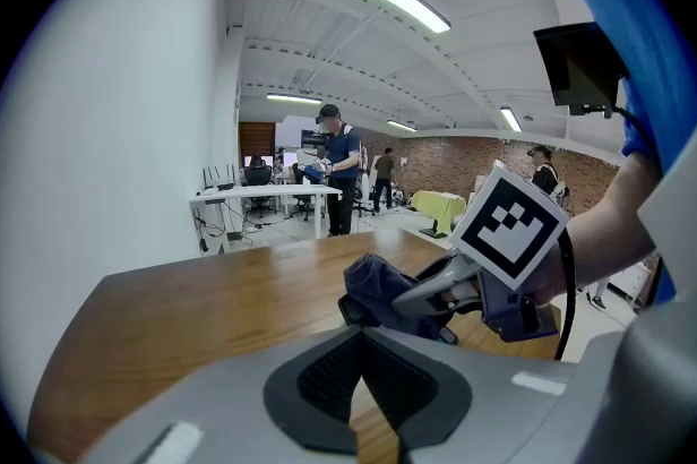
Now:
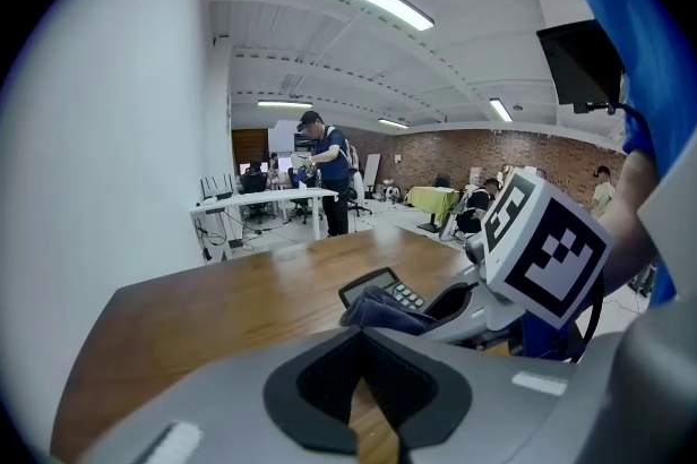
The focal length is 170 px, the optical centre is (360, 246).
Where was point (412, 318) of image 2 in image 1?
moved
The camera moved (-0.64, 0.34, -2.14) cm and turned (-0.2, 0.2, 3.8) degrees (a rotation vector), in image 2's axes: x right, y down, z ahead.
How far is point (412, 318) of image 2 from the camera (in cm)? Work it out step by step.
Same point in image 1: it moved, so can't triangulate
Estimated depth ≈ 16.0 cm
